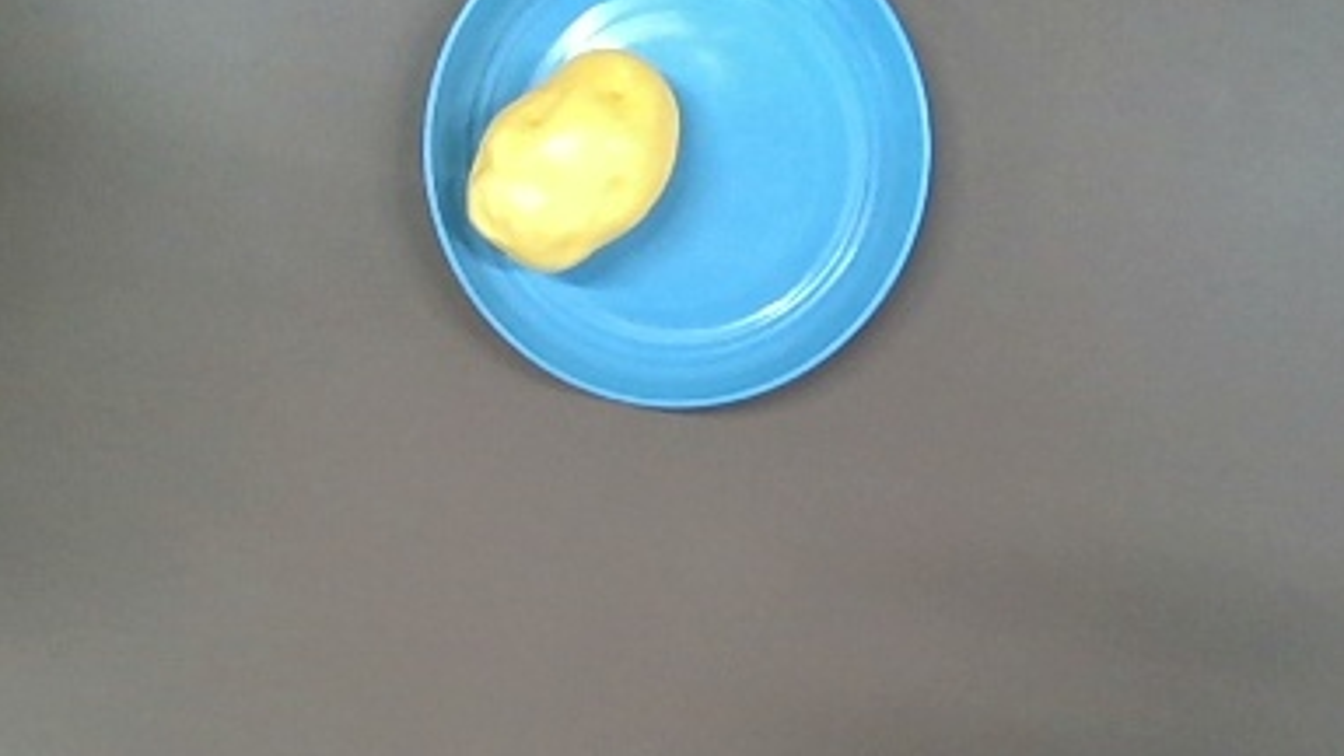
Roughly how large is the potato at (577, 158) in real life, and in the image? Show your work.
True span ≈ 9.0 cm
Edges: (492, 244), (660, 75)
Apparent span = √((660 - 492)² + (244 - 75)²) = 238 px
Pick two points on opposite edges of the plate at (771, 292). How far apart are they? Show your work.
True span ≈ 20.1 cm
Edges: (421, 148), (932, 148)
Apparent span = 932 - 421 = 511 px
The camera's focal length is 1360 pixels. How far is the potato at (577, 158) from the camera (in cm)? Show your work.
Depth = focal length × true span / apparent span = 1360 × 9.0 / 238 = 51.4 cm
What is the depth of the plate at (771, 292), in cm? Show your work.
Depth = focal length × true span / apparent span = 1360 × 20.1 / 511 = 53.5 cm
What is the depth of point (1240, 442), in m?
0.572
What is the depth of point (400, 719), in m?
0.613
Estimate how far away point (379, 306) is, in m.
0.570
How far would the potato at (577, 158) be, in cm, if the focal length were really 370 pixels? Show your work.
Depth = focal length × true span / apparent span = 370 × 9.0 / 238 = 14.0 cm
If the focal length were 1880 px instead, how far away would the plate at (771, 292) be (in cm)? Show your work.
Depth = focal length × true span / apparent span = 1880 × 20.1 / 511 = 73.9 cm
